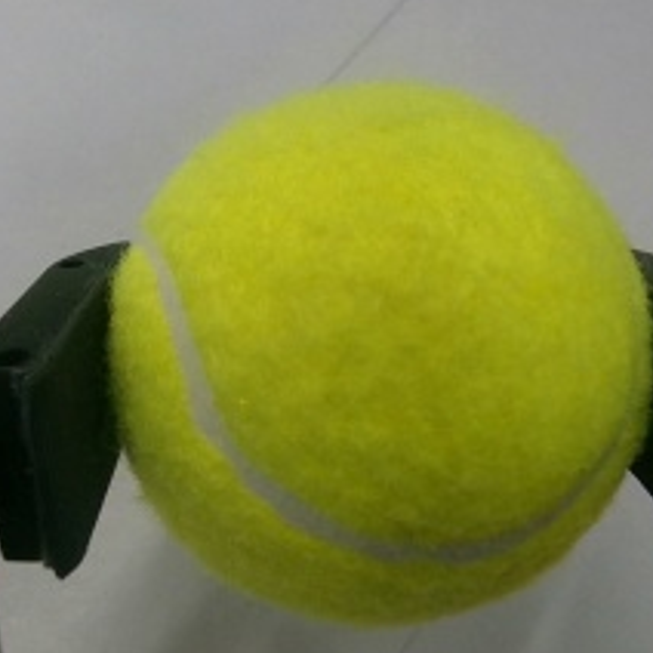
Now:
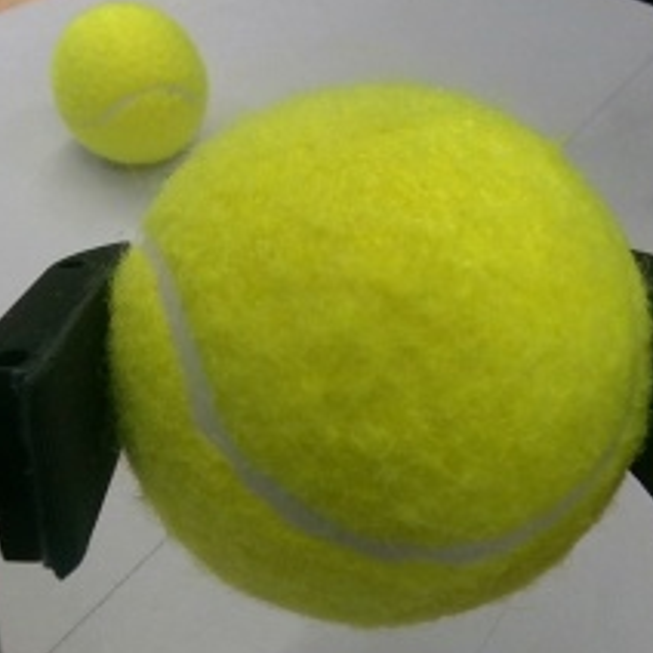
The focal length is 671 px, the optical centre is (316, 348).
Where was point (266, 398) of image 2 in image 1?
moved
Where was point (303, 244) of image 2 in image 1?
moved
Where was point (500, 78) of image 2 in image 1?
out of view
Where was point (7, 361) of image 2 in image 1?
on the gripper
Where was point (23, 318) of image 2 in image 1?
on the gripper
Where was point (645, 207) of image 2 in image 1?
out of view
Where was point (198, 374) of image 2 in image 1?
moved
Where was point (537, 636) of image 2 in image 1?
hidden
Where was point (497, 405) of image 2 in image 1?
moved
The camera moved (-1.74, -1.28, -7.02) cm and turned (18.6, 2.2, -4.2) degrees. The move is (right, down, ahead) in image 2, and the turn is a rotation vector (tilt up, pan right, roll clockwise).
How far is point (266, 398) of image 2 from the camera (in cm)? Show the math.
Same point in image 1: it moved, so can't triangulate
Depth ≈ 5.8 cm
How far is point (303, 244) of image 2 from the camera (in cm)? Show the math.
Same point in image 1: it moved, so can't triangulate
Depth ≈ 5.7 cm
